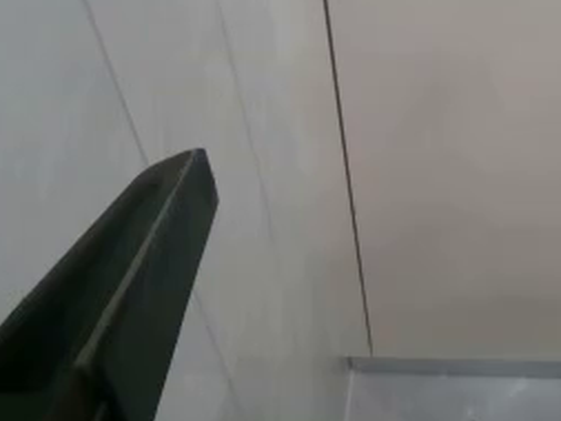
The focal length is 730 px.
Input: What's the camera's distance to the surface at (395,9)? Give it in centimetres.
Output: 51.1 centimetres.
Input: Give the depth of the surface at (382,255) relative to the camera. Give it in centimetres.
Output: That's 68.2 centimetres.
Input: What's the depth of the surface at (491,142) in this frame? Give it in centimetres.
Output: It's roughly 56.5 centimetres from the lens.
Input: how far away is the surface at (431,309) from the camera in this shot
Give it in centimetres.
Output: Estimated at 72.8 centimetres.
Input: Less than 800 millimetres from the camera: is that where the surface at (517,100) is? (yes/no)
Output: yes
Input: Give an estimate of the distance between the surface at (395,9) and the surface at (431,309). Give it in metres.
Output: Somewhere around 0.335 metres.
